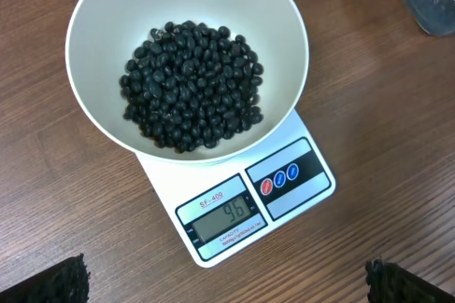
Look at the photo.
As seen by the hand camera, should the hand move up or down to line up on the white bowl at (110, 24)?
up

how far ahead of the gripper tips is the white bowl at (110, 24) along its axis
8 inches

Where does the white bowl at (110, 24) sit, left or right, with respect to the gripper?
left

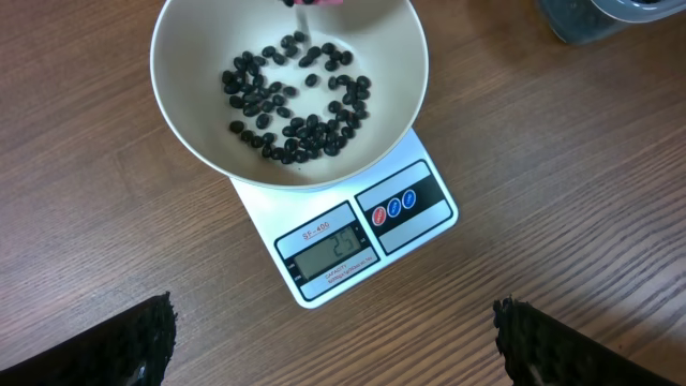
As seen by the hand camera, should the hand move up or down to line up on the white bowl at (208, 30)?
up

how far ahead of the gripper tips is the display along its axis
6 inches

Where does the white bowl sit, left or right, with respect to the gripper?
left

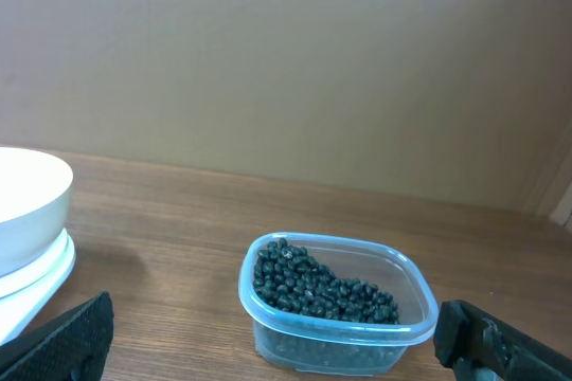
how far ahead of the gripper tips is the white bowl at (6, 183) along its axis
10 inches

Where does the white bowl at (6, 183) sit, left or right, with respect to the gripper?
left

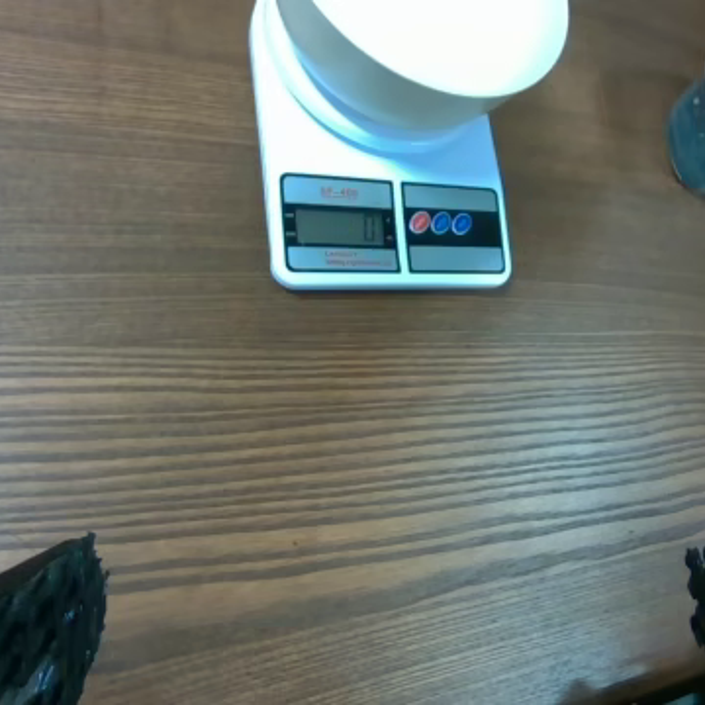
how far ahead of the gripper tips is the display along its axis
11 inches

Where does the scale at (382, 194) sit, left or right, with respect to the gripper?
left

